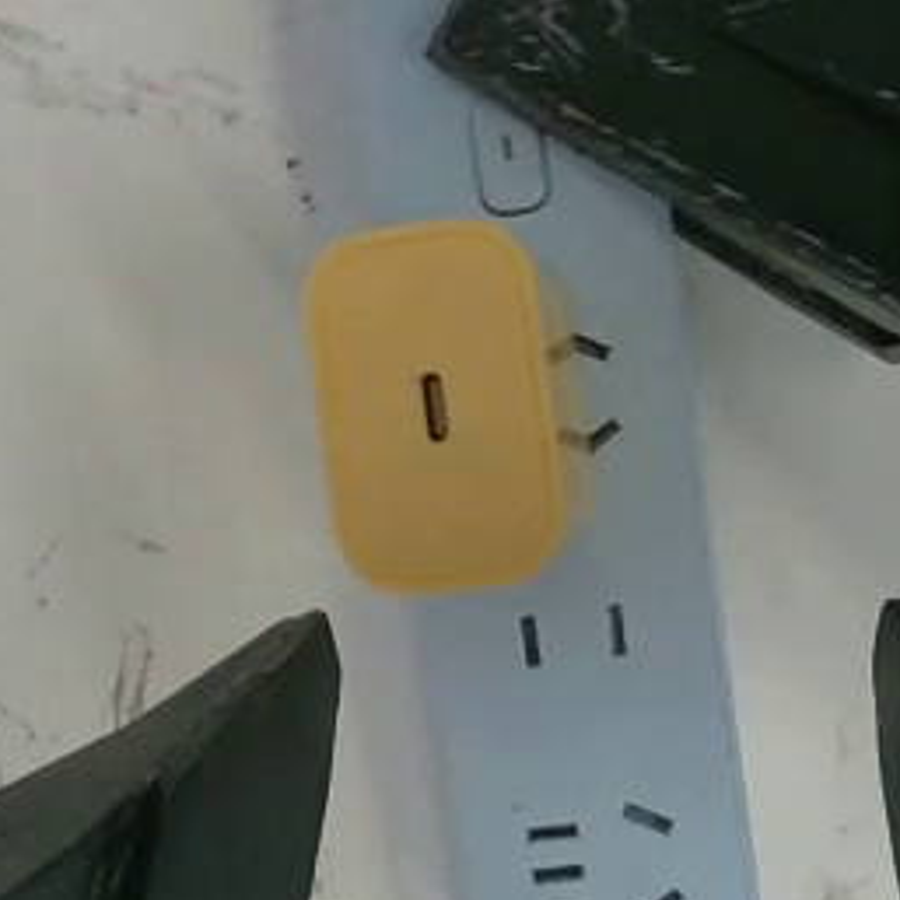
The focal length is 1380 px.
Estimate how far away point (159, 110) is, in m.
0.211
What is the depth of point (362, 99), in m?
0.201
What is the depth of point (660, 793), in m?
0.203
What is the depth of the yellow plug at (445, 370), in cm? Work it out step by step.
Actual size: about 4.2 cm
Edge pixels: (426, 226), (475, 587)
Apparent size = sqrt((475 - 426)^2 + (587 - 226)^2) = 364 px
Depth = focal length * actual size / apparent size = 1380 * 4.2 / 364 = 15.9 cm
